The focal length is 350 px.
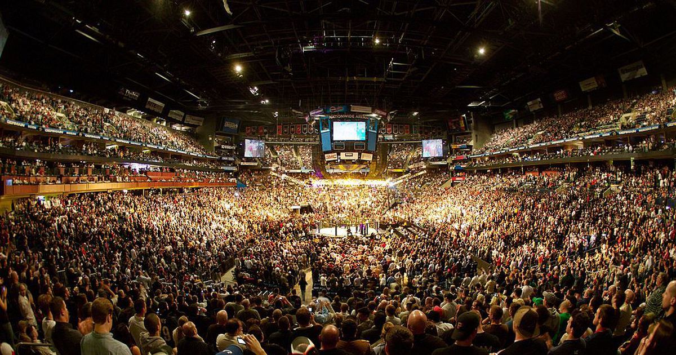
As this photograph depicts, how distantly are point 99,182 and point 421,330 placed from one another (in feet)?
81.4

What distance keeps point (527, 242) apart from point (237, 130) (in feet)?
141

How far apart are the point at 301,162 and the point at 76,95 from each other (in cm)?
3244

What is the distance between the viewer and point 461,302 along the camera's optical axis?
9.21 m

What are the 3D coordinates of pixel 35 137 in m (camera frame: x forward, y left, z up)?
(22.80, 19.93, 2.66)

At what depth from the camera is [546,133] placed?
3516cm

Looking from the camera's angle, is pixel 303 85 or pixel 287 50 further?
pixel 303 85

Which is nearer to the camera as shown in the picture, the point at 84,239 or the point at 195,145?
the point at 84,239

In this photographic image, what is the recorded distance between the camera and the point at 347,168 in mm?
52688

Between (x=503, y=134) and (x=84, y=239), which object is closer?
(x=84, y=239)

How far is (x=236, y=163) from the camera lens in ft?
166

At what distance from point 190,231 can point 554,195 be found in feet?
75.9

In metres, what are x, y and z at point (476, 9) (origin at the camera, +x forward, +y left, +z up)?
(17.77, -7.13, 8.64)

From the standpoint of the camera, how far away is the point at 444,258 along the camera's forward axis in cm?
1554

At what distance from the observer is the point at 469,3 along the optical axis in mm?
17609

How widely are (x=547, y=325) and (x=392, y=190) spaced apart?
45.3 metres

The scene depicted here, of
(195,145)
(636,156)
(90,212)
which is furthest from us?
(195,145)

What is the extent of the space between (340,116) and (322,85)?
11.1 feet

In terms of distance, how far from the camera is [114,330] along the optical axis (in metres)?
5.05

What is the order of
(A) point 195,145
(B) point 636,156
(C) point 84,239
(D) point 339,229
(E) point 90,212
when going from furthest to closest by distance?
(A) point 195,145
(D) point 339,229
(B) point 636,156
(E) point 90,212
(C) point 84,239

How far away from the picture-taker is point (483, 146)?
49625 mm

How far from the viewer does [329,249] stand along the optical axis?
66.3 feet

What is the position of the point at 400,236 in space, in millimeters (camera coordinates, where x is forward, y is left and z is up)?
(27594, -4968, -4743)
